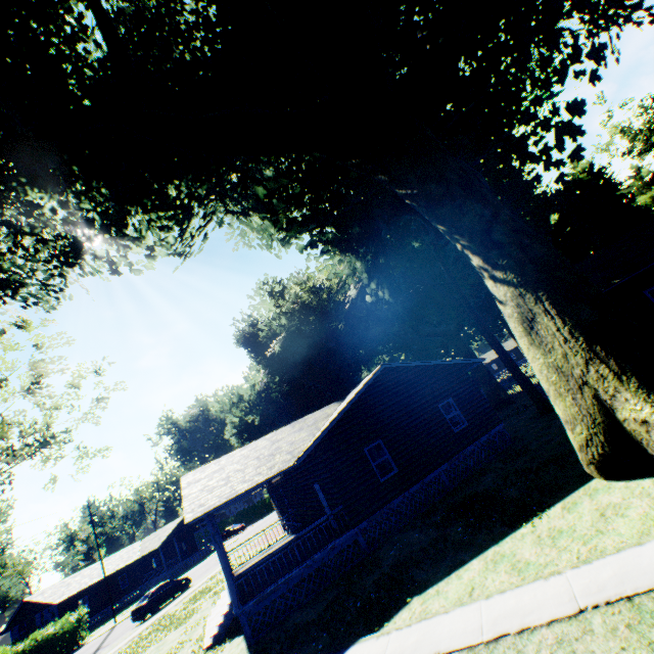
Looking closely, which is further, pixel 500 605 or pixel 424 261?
pixel 424 261

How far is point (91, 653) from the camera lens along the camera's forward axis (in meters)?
24.6

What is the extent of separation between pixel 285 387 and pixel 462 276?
19112mm

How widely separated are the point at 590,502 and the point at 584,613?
159 inches

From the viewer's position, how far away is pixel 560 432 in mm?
14992

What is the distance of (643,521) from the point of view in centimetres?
670

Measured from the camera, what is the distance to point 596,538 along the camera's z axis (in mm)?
6984

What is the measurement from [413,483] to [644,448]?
9154 millimetres

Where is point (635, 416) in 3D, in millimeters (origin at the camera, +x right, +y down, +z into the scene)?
(7324, 2126, 7773)

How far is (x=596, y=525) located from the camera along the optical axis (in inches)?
290

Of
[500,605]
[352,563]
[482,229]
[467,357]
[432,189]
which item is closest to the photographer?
[500,605]

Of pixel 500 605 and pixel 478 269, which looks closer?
pixel 500 605

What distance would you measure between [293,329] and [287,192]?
11931 mm

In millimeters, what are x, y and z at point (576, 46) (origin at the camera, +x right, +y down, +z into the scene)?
(9366, -10515, 12258)

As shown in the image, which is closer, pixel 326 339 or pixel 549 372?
pixel 549 372

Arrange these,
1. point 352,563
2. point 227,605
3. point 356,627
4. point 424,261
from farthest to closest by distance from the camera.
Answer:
point 424,261
point 227,605
point 352,563
point 356,627

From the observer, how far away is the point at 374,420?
1609 cm

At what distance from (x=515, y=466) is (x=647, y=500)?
7014 millimetres

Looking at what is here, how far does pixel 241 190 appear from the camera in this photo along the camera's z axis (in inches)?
705

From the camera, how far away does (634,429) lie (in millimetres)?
7973

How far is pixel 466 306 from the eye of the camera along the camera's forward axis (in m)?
21.9

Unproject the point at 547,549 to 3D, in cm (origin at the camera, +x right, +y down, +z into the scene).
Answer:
(505, 510, 750)

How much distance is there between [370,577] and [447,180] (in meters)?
13.6
